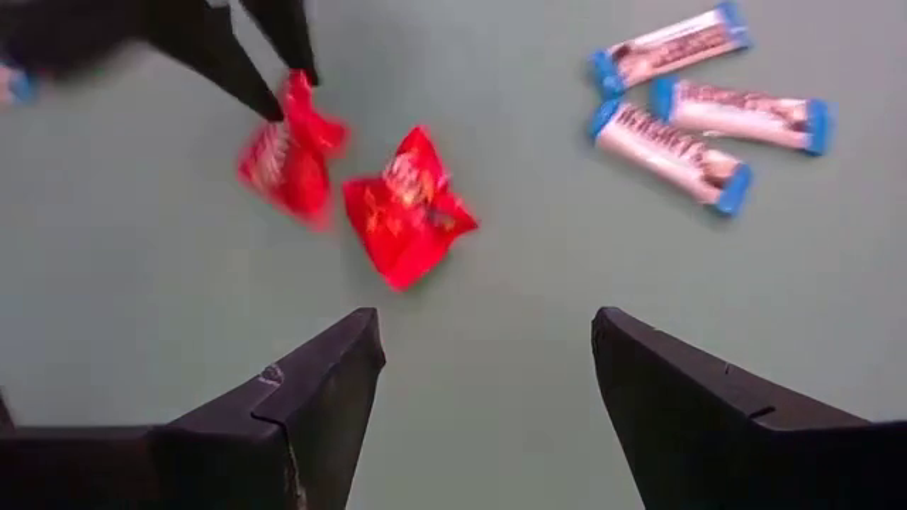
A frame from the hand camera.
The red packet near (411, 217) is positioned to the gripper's left.
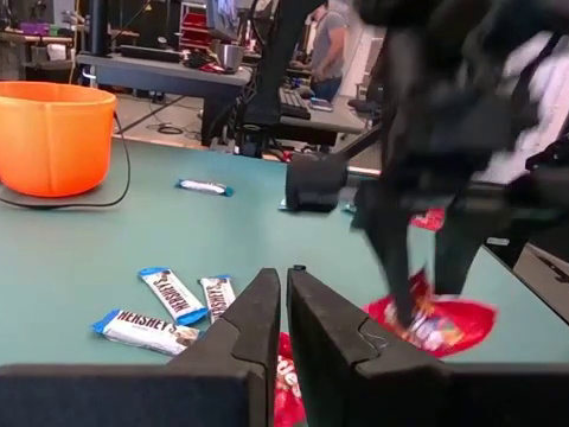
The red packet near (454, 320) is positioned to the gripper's right.
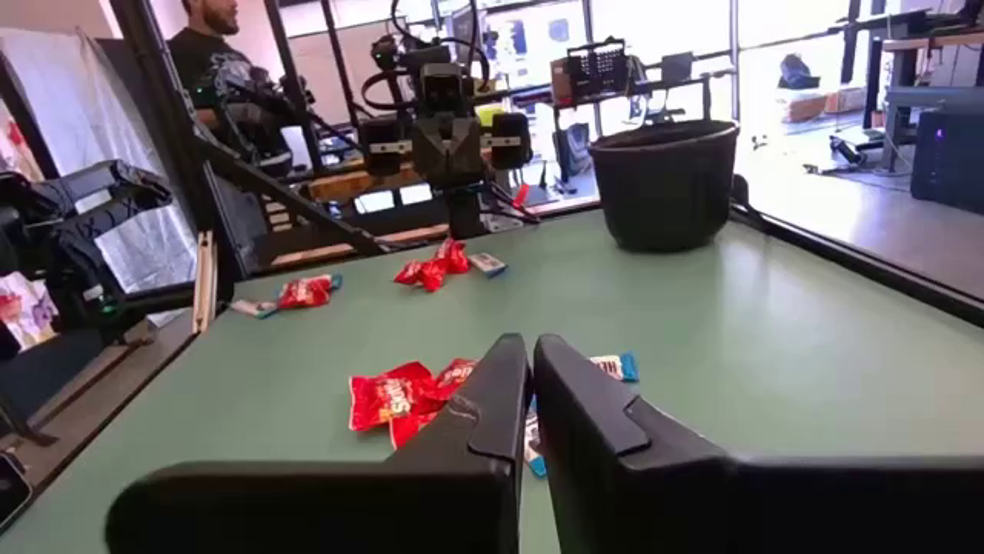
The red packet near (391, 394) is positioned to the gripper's left.
